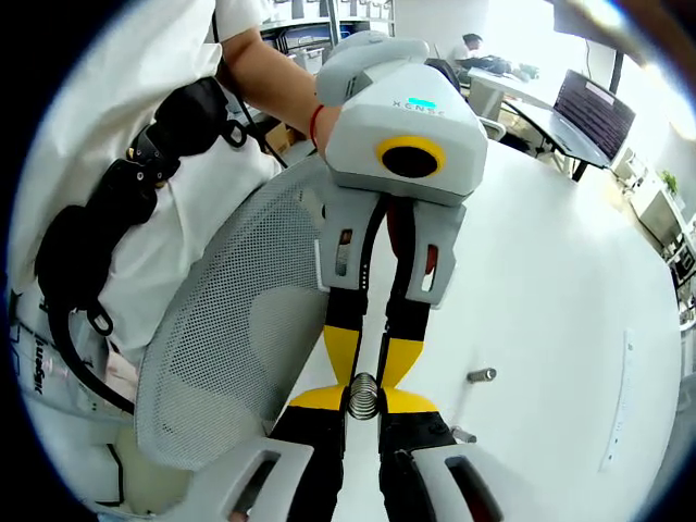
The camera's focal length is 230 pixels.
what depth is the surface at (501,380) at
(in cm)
Approximately 23.7 cm.
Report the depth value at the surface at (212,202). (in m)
Looks like 0.173 m.
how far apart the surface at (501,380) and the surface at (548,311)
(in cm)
Best guess: 14.1 cm.
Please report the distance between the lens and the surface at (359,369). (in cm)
Around 26.4 cm.
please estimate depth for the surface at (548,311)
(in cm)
About 26.8 cm from the camera.
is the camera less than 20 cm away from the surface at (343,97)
yes
